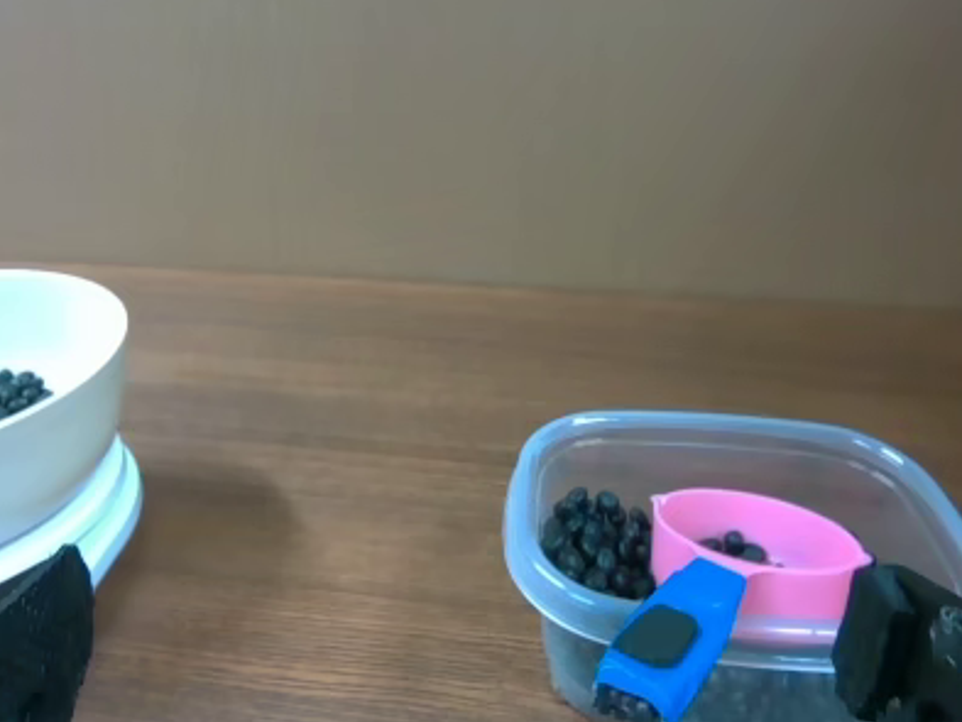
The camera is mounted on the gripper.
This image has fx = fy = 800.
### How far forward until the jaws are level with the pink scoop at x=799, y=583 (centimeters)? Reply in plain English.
For the fingertips to be even with the pink scoop at x=799, y=583, the arm must advance 12.3 centimeters.

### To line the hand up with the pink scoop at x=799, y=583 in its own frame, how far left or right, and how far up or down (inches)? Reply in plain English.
Aligning the claw with the pink scoop at x=799, y=583 in the gripper's frame takes 4.0 inches to the right and 4.5 inches down.

